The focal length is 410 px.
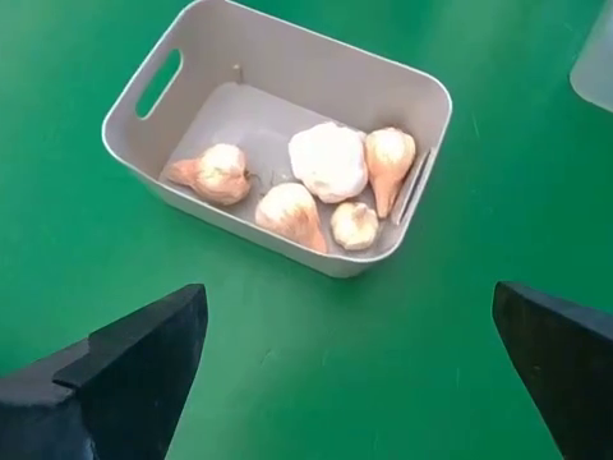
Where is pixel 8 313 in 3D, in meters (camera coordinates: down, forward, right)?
(0.060, 0.294, -0.213)

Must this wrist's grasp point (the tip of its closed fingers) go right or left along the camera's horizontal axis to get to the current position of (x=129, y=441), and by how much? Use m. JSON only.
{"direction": "left", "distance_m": 0.042}

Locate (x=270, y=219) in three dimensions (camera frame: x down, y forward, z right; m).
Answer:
(-0.007, 0.280, -0.025)

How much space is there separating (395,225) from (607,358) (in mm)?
241

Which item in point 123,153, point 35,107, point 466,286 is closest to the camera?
point 123,153

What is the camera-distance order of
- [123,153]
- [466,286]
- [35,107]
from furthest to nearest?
[35,107] > [466,286] > [123,153]

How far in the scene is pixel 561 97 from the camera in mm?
368

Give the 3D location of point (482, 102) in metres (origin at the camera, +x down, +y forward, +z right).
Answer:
(-0.112, 0.364, 0.155)

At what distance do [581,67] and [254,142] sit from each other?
0.949 ft

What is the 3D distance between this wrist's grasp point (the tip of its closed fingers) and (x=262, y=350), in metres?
0.20

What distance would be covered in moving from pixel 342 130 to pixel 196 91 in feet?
0.42

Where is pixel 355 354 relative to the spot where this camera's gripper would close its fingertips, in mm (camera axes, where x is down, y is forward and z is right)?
(68, 182, 24)

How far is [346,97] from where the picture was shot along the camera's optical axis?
32.4 cm

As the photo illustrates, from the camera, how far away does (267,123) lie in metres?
0.35

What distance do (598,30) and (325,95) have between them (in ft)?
0.82

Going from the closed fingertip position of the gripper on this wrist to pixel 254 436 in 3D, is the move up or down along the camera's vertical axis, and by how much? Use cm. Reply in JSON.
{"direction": "down", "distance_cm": 11.7}

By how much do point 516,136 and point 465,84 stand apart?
0.06m

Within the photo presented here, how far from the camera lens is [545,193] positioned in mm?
336

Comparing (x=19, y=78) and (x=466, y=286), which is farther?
(x=19, y=78)

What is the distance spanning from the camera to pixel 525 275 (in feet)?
1.03

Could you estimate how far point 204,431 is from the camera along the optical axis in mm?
272

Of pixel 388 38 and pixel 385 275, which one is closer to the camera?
pixel 385 275

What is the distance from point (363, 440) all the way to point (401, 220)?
0.487ft

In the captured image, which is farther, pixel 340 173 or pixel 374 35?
pixel 374 35

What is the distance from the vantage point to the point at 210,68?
33.3cm

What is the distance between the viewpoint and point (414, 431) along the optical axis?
27.6 cm

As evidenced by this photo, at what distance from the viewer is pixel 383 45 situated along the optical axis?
38.2cm
